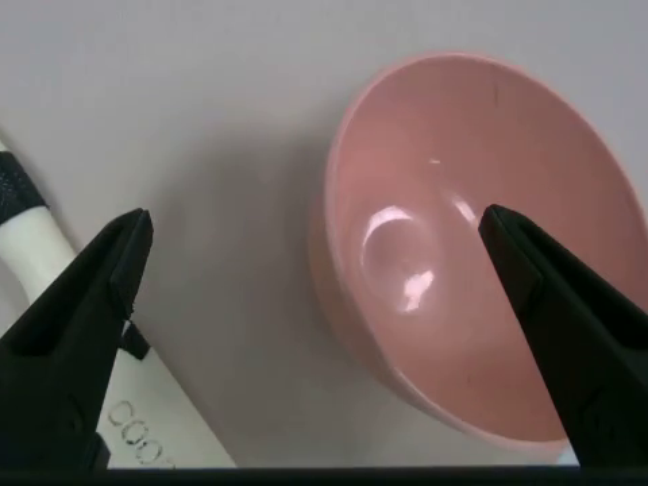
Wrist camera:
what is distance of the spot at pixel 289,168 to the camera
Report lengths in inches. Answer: 9.1 in
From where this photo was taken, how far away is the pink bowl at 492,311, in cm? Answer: 22.5 cm
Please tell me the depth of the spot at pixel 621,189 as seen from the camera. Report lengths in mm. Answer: 197 mm
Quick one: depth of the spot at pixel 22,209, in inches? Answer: 6.5 in
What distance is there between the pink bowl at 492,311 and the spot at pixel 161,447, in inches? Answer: 6.4 in
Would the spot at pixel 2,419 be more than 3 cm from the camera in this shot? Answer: Yes
